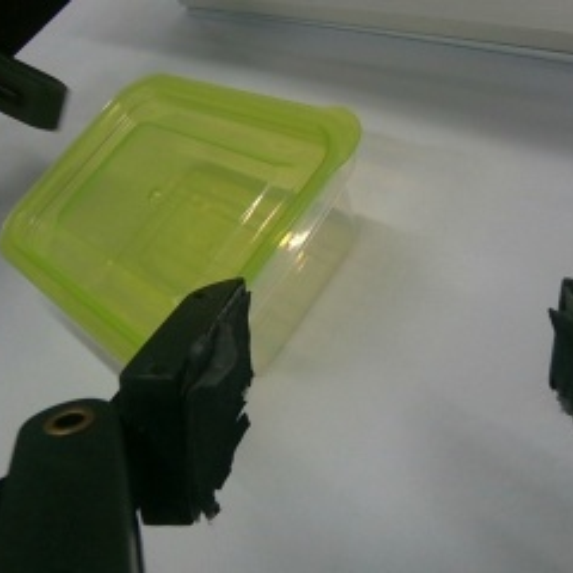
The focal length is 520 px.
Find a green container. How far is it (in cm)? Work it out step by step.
Position in the image: (192, 196)
Endpoints: (91, 338), (308, 105)
Apparent span = √((308 − 91)² + (338 − 105)²) = 318 px
Actual span ≈ 11.8 cm
Distance = focal length × actual span ÷ apparent span = 520 × 11.8 ÷ 318 = 19.3 cm
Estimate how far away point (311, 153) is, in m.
0.19
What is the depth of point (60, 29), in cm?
45.7
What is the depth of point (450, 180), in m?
0.22
